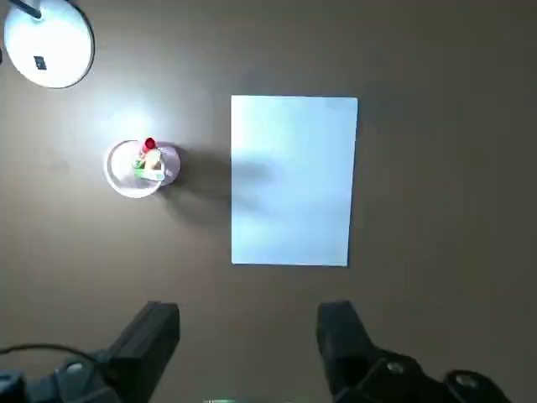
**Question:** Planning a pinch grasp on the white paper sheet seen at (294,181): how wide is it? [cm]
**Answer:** 21.2cm

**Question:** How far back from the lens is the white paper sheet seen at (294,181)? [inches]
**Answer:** 22.5in

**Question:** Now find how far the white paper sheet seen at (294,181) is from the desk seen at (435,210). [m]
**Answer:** 0.261m

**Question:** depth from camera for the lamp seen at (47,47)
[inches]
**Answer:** 20.0in

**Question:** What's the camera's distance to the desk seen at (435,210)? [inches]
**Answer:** 22.9in

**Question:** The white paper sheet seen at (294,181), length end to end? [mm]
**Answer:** 298mm

